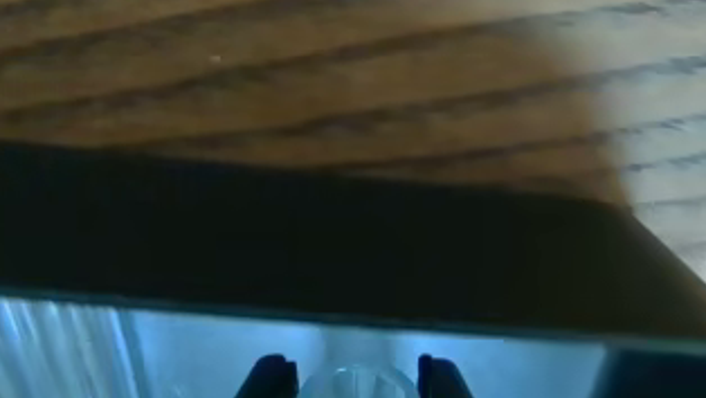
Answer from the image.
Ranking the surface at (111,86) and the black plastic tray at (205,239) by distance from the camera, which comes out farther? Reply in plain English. Farther: the surface at (111,86)
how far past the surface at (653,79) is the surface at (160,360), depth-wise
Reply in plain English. 24 mm farther.
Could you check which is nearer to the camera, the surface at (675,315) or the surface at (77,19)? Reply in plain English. The surface at (675,315) is closer to the camera.
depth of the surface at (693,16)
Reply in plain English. It's about 105 mm away.
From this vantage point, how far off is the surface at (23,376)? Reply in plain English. Roughly 136 mm from the viewpoint.
